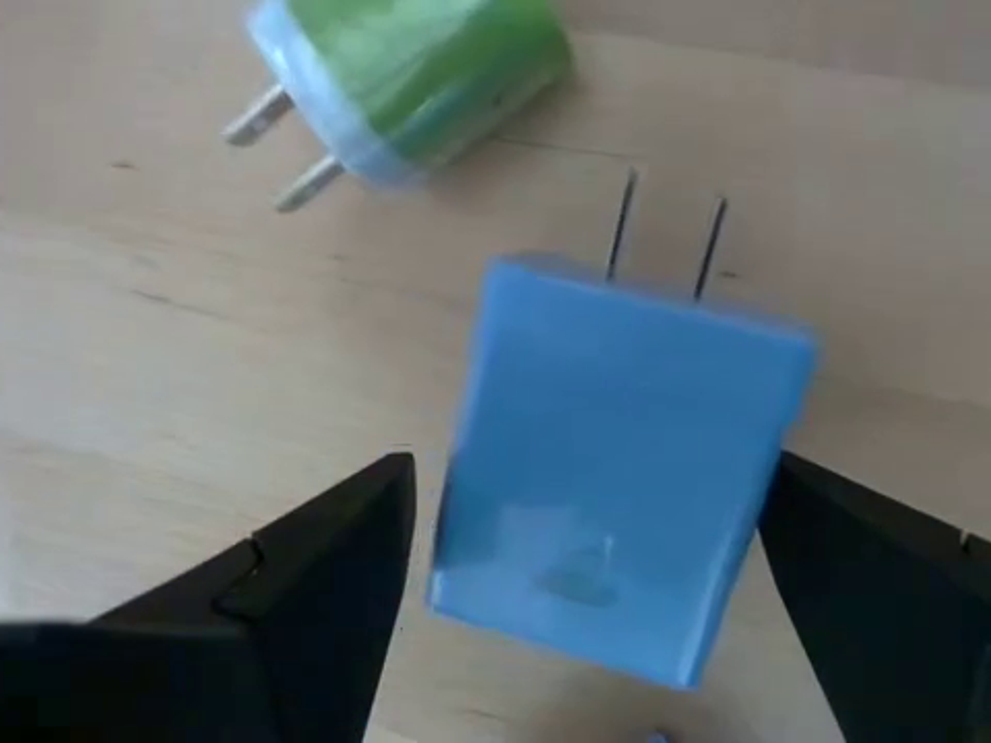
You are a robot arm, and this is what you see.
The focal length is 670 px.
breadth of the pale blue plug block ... 1.6 in.
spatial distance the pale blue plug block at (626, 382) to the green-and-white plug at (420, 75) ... 1.9 in.
